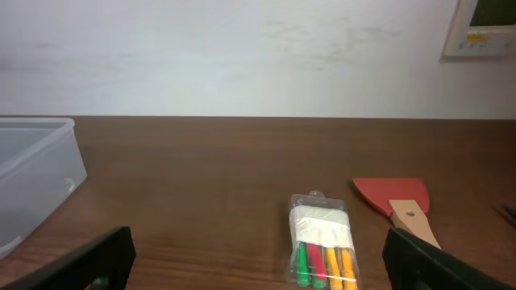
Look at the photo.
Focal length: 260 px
Point to any markers. (324, 247)
How far ahead of the fingertips, along the approach axis, is the scraper (inches)? Approx. 8.0 in
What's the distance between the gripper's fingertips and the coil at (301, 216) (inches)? No coil visible
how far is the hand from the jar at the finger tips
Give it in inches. Can't see any jar
